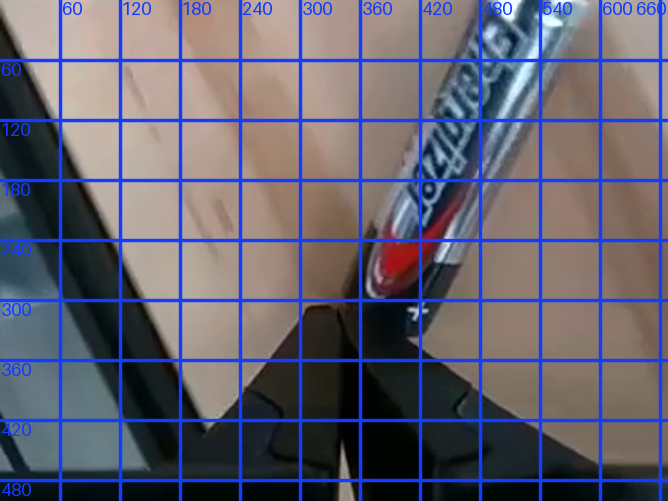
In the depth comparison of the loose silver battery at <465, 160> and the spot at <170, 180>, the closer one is the loose silver battery at <465, 160>.
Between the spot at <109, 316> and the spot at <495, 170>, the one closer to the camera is the spot at <495, 170>.
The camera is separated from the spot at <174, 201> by 11.5 cm.
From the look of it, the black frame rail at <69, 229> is 12.7 cm from the camera.
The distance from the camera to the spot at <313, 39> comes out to 9.7 cm.
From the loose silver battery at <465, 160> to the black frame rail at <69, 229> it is 8.0 cm.
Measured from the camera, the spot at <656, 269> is 8.7 cm away.
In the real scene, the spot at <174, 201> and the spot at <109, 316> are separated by 3.0 cm, point to point.
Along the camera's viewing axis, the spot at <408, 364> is 8.4 cm out.
